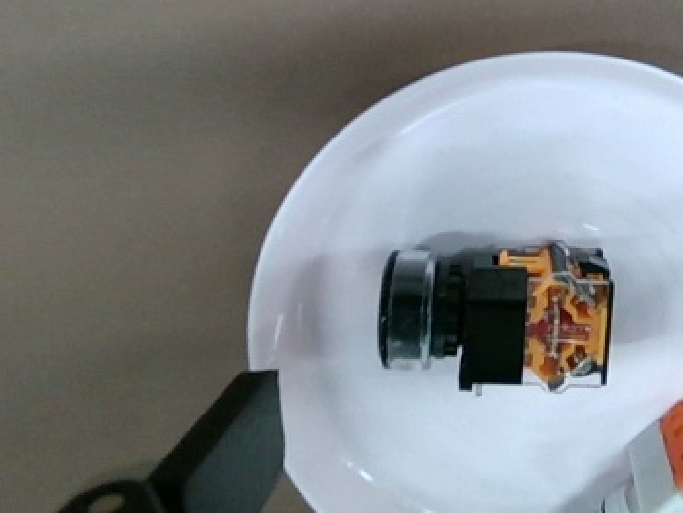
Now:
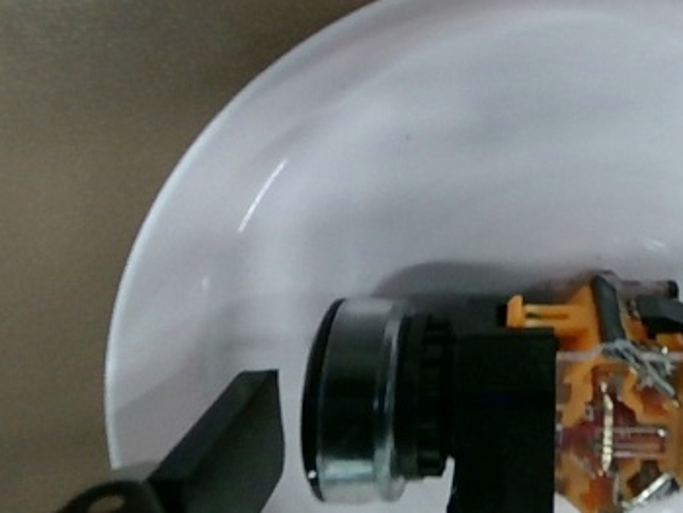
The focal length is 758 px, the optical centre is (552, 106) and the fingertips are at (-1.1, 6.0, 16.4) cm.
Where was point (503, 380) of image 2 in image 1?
[496, 295]
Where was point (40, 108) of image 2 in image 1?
[201, 125]
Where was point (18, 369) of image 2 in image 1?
[181, 295]
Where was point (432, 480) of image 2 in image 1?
[450, 358]
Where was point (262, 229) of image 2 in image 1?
[349, 205]
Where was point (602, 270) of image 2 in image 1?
[557, 239]
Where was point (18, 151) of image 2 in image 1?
[188, 152]
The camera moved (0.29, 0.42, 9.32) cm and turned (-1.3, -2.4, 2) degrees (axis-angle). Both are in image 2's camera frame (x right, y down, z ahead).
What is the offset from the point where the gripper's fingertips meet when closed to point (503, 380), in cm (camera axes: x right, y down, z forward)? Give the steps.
Same point in image 1: (496, 295)
Lens distortion: small
With the camera's turn undone = (496, 295) rotated by (1.3, 2.4, -2) degrees = (534, 278)
Disparity in y = 278 − 380 = -102 px
Pixels from centre = 278 − 106 = 172 px
Depth = (focal length × move down − pixels from centre × move ahead) ÷ disparity = (758 × 0.42 − 172 × 9.32) ÷ (-102) = (318.36 − 1603.04) ÷ (-102) = -1284.68 ÷ (-102) = 12.6 cm
Right of the camera = (x − centre x) × depth ÷ focal length = (503 − 552) × 12.6 ÷ 758 = -0.8 cm
Down from the camera = (y − centre y) × depth ÷ focal length = (380 − 106) × 12.6 ÷ 758 = 4.6 cm
From the fingertips = (right, down, depth) − fingertips = (-0.8, 4.6, 12.6) − (-1.1, 6.0, 16.4) = (0.3, -1.4, -3.8) cm
Between the fingers? no
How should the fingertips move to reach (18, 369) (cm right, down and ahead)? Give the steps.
Same point in image 1: (181, 295)
Lens distortion: small
With the camera's turn undone = (181, 295) rotated by (1.3, 2.4, -2) degrees = (228, 285)
Disparity in x = 228 − 18 = 210 px
Pixels from centre = 228 − 552 = -324 px
Depth = (focal length × move right − pixels from centre × move ahead) ÷ disparity = (758 × 0.29 − (-324) × 9.32) ÷ 210 = (219.82 − (-3019.68)) ÷ 210 = 3239.5 ÷ 210 = 15.4 cm
Right of the camera ≈ -11.0 cm
Down from the camera ≈ 5.4 cm
From the fingertips = (right, down, depth) − fingertips = (-11.0, 5.4, 15.4) − (-1.1, 6.0, 16.4) = (-9.9, -0.6, -1.0) cm
Between the fingers? no
